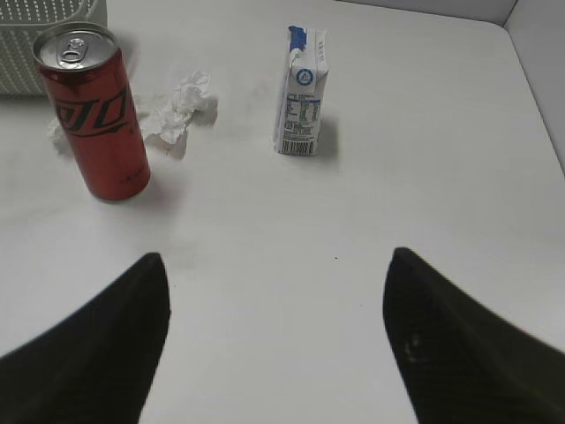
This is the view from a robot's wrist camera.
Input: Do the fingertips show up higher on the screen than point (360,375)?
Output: yes
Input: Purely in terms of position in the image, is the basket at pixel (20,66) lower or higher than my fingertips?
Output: higher
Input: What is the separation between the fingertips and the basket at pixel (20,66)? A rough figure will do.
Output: around 0.41 metres
